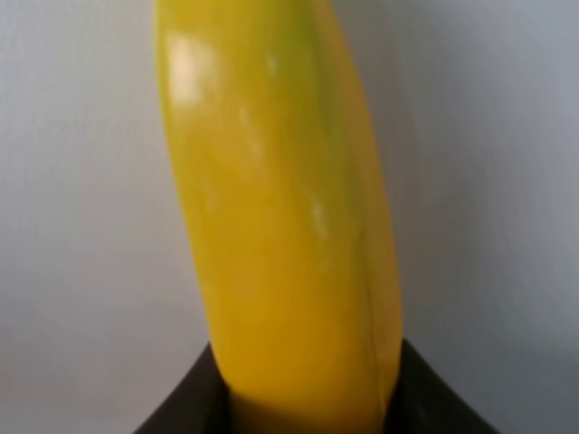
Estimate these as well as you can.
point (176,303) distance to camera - 13.4 centimeters.
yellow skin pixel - (280,226)
